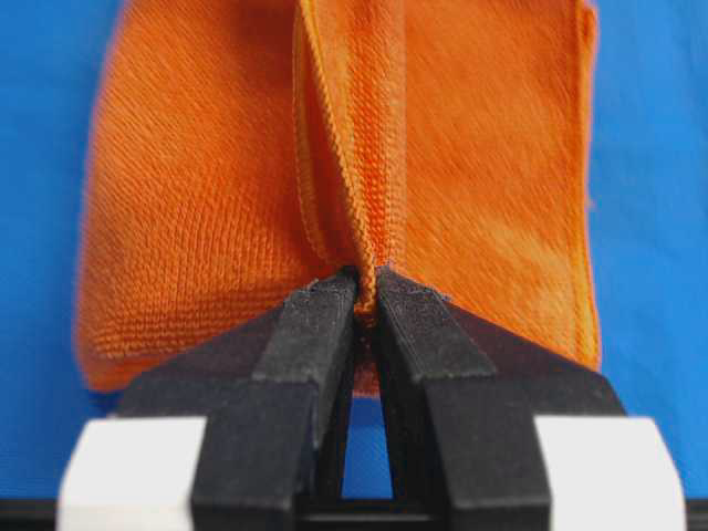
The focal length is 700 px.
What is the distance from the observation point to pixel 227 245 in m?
0.18

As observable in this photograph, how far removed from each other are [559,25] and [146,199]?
0.465 feet

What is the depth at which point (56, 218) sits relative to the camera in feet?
0.75

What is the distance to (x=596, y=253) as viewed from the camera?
0.22 meters

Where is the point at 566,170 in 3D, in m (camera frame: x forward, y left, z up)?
(0.209, -0.067, 0.027)

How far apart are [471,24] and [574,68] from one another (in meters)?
0.04

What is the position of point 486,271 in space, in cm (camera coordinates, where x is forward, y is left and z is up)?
(19.5, -4.0, -0.3)

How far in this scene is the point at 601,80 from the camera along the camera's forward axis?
0.24 meters

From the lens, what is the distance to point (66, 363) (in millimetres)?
213

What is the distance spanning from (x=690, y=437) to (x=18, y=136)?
0.764 ft

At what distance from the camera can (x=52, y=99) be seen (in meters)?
0.24

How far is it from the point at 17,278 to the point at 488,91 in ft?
0.52

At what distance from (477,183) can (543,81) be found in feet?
0.14

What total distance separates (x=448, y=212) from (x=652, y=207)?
0.07 meters

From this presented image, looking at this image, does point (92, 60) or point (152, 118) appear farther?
point (92, 60)

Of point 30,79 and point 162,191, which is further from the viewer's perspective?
point 30,79

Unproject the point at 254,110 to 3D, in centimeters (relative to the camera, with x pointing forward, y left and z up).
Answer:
(19.1, 2.4, 4.1)

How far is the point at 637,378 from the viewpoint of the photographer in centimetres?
20.6

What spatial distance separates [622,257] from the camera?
0.718 ft

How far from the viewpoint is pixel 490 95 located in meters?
0.22
